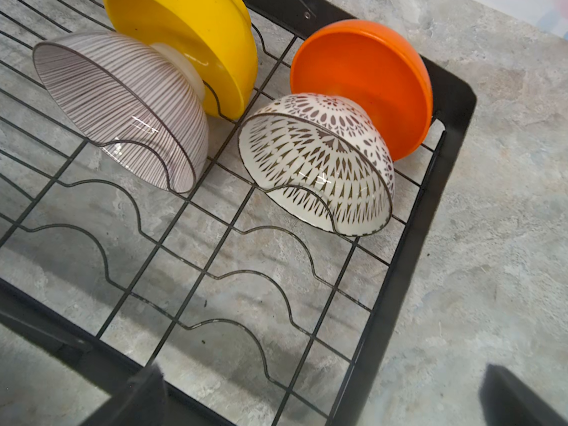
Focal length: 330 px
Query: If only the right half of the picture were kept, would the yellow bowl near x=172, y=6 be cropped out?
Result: yes
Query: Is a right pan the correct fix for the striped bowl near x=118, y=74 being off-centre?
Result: no
